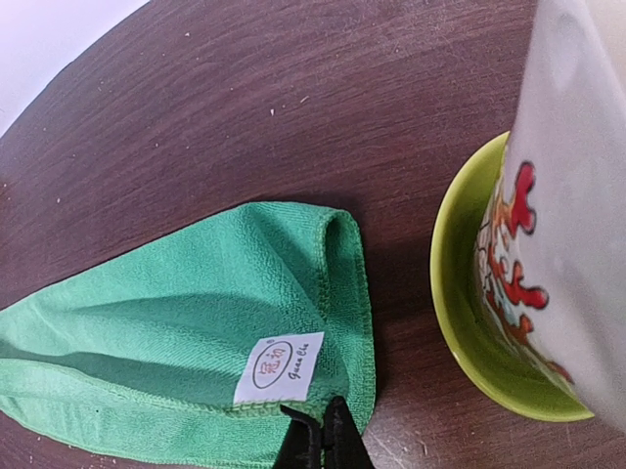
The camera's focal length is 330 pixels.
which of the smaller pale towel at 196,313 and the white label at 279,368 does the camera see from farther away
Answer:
the smaller pale towel
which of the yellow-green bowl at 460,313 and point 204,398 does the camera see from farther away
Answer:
point 204,398
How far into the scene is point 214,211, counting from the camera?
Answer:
20.8 centimeters
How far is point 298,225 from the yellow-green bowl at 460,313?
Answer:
9.1 centimeters
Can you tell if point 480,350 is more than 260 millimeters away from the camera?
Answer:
no
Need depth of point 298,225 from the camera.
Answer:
17.0 centimeters
